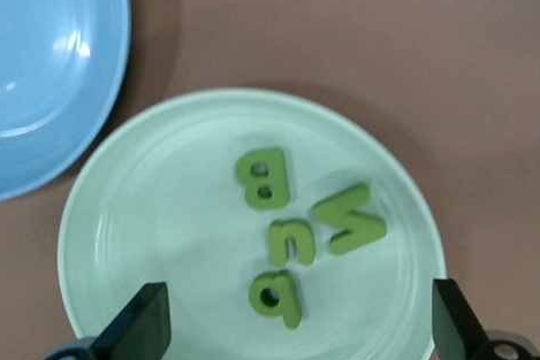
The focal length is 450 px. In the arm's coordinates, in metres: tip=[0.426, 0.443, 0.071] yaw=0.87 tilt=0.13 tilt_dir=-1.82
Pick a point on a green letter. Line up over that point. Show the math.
Green letter: at (364, 229)
Going straight down, the gripper lands at: (324, 219)
Gap right in the image ≈ 0.020 m
Gap up in the image ≈ -0.005 m
Image right, in the arm's axes = (cos(yaw), sin(yaw)) = (cos(0.87), sin(0.87)) = (0.645, 0.764)
Image up, in the arm's axes = (-sin(yaw), cos(yaw)) = (-0.764, 0.645)
Move = gap right × image right + gap up × image up = 0.020 × (0.645, 0.764) + (-0.005) × (-0.764, 0.645) = (0.017, 0.012) m
New position = tip + move = (0.426, 0.443) + (0.017, 0.012) = (0.443, 0.455) m
Length of the move = √(0.017² + 0.012²) = 0.021 m
Lined up to begin with (within 0.02 m)? 0.021 ≥ 0.02, so no
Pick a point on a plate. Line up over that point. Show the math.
Plate: at (176, 200)
Going straight down, the gripper lands at: (324, 219)
Gap right in the image ≈ -0.082 m
Gap up in the image ≈ 0.006 m
Image right, in the arm's axes = (cos(yaw), sin(yaw)) = (cos(0.87), sin(0.87)) = (0.645, 0.764)
Image up, in the arm's axes = (-sin(yaw), cos(yaw)) = (-0.764, 0.645)
Move = gap right × image right + gap up × image up = -0.082 × (0.645, 0.764) + 0.006 × (-0.764, 0.645) = (-0.057, -0.059) m
New position = tip + move = (0.426, 0.443) + (-0.057, -0.059) = (0.369, 0.384) m
Length of the move = √((-0.057)² + (-0.059)²) = 0.082 m
Lined up to begin with (within 0.02 m)? 0.082 ≥ 0.02, so no
